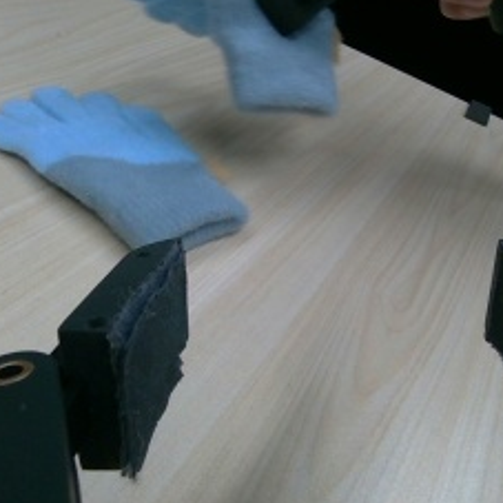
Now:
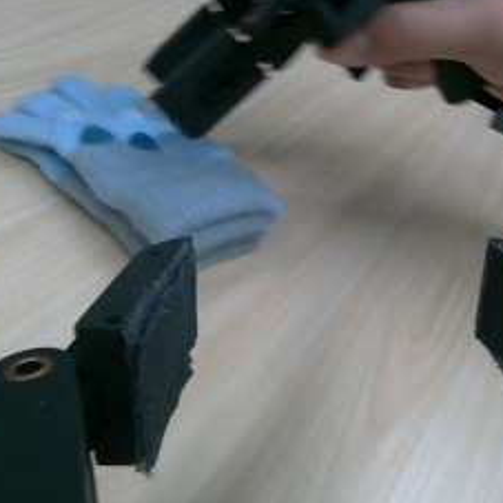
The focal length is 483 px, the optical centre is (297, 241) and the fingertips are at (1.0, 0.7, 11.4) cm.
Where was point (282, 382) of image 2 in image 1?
[269, 352]
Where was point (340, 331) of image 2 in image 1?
[324, 305]
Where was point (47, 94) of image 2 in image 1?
[29, 103]
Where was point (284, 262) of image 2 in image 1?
[268, 243]
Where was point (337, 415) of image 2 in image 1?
[324, 381]
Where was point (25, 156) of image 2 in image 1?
[14, 153]
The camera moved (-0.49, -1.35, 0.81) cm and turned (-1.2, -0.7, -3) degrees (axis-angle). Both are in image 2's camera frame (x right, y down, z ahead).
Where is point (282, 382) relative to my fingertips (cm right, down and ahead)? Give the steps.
Same point in image 1: (269, 352)
Lens distortion: small
Without the rotation = (269, 352) rotated by (1.2, 0.7, 3) degrees = (270, 340)
Disparity in y = 340 - 382 = -42 px
Pixels from centre = 340 - 241 = 99 px
Depth = (focal length * move down - pixels from centre * move ahead) / disparity = (483 * (-1.35) - 99 * 0.81) / (-42) = (-652.05 - 80.19) / (-42) = -732.24 / (-42) = 17.4 cm
Right of the camera = (x - centre x) * depth / focal length = (282 - 297) * 17.4 / 483 = -0.5 cm
Down from the camera = (y - centre y) * depth / focal length = (382 - 241) * 17.4 / 483 = 5.1 cm
From the fingertips = (right, down, depth) - fingertips = (-0.5, 5.1, 17.4) - (1.0, 0.7, 11.4) = (-1.5, 4.4, 6.0) cm
Would closing now pinch that exact spot? no
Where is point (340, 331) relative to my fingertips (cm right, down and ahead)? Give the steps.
Same point in image 1: (324, 305)
Lens distortion: small
Without the rotation = (324, 305) rotated by (1.2, 0.7, 3) degrees = (327, 296)
Disparity in y = 296 - 331 = -35 px
Pixels from centre = 296 - 241 = 55 px
Depth = (focal length * move down - pixels from centre * move ahead) / disparity = (483 * (-1.35) - 55 * 0.81) / (-35) = (-652.05 - 44.55) / (-35) = -696.6 / (-35) = 19.9 cm
Right of the camera = (x - centre x) * depth / focal length = (340 - 297) * 19.9 / 483 = 1.8 cm
Down from the camera = (y - centre y) * depth / focal length = (331 - 241) * 19.9 / 483 = 3.7 cm
From the fingertips = (right, down, depth) - fingertips = (1.8, 3.7, 19.9) - (1.0, 0.7, 11.4) = (0.8, 3.0, 8.5) cm
Would closing now pinch that exact spot? no
